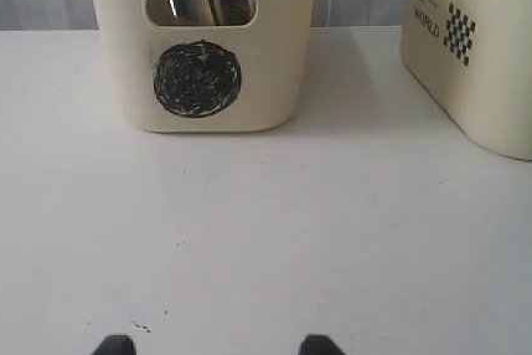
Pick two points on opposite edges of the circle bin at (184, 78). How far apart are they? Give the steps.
Physical size ~ 15.3 cm
Edge pixels: (102, 38), (306, 38)
Size in pixels = 306 - 102 = 204 px
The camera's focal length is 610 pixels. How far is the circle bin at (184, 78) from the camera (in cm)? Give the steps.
Depth = focal length * physical size / size in pixels = 610 * 15.3 / 204 = 45.8 cm
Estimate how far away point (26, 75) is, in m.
0.60
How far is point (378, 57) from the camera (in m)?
0.62
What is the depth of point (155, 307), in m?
0.34
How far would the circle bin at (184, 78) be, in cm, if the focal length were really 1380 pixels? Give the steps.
Depth = focal length * physical size / size in pixels = 1380 * 15.3 / 204 = 103.5 cm
